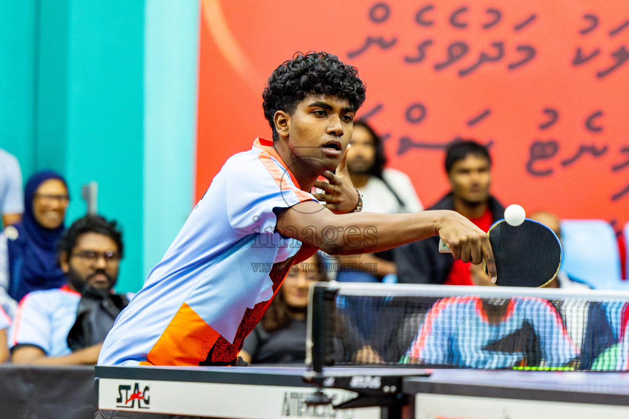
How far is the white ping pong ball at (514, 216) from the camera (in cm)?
420.7
